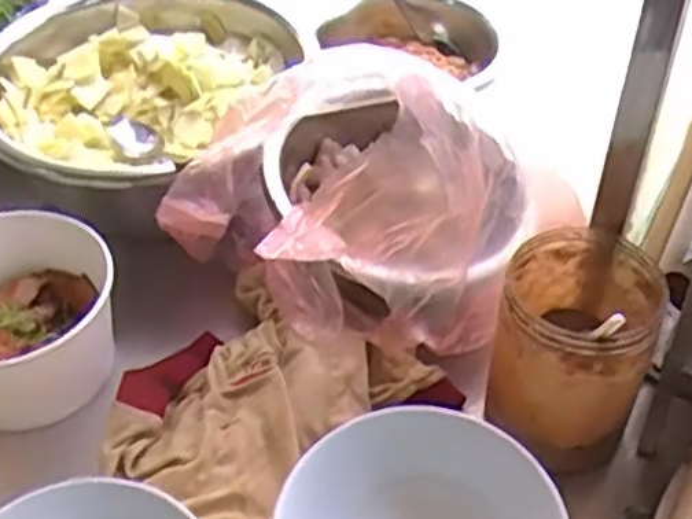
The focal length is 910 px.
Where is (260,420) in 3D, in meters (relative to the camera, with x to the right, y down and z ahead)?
(-0.052, 0.098, 0.553)

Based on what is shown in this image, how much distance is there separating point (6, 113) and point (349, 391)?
0.367m

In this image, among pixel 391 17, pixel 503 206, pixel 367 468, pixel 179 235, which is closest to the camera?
pixel 367 468

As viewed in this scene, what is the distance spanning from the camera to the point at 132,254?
71.2cm

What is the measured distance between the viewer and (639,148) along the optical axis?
517 mm

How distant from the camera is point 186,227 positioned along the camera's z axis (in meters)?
0.595

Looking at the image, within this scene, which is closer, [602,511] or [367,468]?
[367,468]

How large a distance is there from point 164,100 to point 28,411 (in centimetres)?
30.6

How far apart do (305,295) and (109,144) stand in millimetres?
275

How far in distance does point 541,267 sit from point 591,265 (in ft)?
0.097

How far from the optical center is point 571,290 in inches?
22.87

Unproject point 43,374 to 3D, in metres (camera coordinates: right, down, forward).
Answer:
(-0.185, 0.070, 0.553)

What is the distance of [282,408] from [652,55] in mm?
290

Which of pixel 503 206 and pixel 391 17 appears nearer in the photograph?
pixel 503 206

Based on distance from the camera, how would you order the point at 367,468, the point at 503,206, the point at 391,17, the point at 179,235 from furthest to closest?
the point at 391,17 > the point at 179,235 > the point at 503,206 > the point at 367,468

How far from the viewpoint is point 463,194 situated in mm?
508

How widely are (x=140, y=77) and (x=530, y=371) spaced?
46.3 cm

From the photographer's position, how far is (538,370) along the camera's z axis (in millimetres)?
514

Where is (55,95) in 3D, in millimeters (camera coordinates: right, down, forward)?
(-243, -138, 758)

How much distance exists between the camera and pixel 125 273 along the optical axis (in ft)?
2.326

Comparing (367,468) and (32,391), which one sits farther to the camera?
(32,391)

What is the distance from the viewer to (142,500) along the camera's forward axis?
1.634 feet

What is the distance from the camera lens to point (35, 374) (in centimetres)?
54.9
